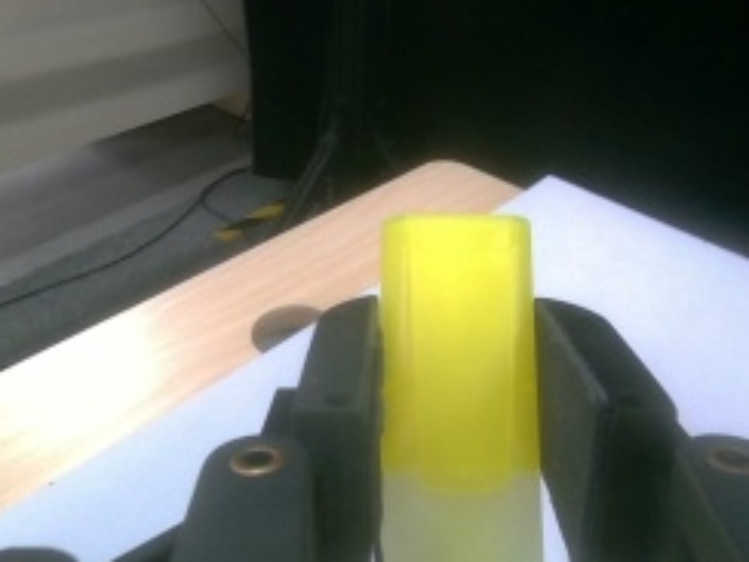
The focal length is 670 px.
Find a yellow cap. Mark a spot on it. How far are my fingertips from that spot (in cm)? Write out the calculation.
Where the fingertips would meet: at (450, 357), depth ~ 11.4 cm
Yellow cap: at (458, 271), depth ~ 8.9 cm
Forward = object depth - fingertip depth = 8.9 - 11.4 = -2.5 cm
Right of the fingertips ~ -0.1 cm
Down from the fingertips ~ -1.3 cm
Straight-line distance = sqrt(forward**2 + right**2 + down**2) = sqrt((-2.5)**2 + (-0.1)**2 + (-1.3)**2) = 2.8 cm
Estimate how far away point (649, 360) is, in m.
0.360
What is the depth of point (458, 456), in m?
0.085
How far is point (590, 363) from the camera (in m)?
0.077
